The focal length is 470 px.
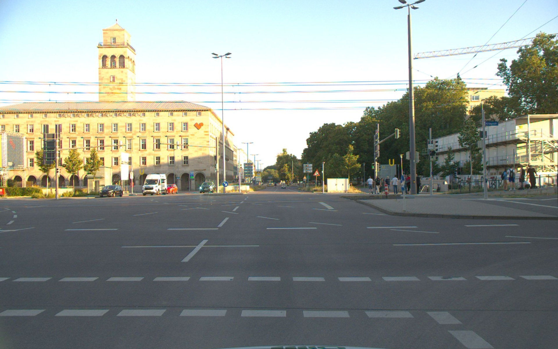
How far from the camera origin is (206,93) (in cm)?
2940

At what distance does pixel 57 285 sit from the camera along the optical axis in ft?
22.2

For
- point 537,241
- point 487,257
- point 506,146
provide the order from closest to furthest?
1. point 487,257
2. point 537,241
3. point 506,146

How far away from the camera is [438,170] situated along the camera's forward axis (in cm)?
7937

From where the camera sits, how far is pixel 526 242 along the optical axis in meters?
10.3

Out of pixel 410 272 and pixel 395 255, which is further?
pixel 395 255

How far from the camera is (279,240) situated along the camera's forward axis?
11.2 meters

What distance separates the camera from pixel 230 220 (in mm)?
16351

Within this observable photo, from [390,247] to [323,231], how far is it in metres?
2.93

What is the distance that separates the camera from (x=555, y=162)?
55.9 metres

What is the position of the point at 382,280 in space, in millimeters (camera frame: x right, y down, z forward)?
(1461, 1533, 6949)

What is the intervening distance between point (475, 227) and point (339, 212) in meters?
6.45

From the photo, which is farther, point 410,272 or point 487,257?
point 487,257

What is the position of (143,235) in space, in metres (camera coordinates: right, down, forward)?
(-3.72, 1.61, 12.45)

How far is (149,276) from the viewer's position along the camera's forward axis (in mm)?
7247

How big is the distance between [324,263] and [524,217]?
9.58 m

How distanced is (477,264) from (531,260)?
3.52 feet

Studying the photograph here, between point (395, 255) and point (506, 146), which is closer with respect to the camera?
point (395, 255)

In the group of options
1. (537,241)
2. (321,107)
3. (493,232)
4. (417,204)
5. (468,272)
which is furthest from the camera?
(321,107)

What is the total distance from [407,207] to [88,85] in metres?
18.6

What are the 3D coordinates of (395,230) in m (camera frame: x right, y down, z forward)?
(3.07, 1.53, 12.85)

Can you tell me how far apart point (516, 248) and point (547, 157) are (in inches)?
2117

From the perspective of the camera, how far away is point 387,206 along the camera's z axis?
19428 millimetres
